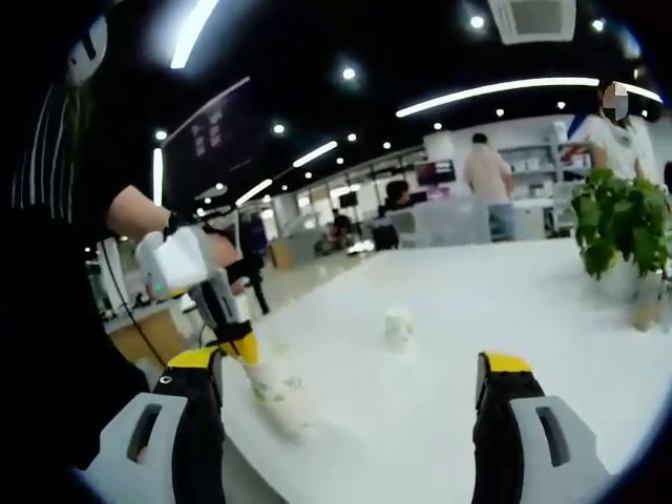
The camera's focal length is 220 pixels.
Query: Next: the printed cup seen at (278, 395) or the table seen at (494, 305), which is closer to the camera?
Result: the printed cup
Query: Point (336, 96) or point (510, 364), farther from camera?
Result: point (336, 96)
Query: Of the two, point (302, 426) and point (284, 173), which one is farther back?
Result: point (284, 173)
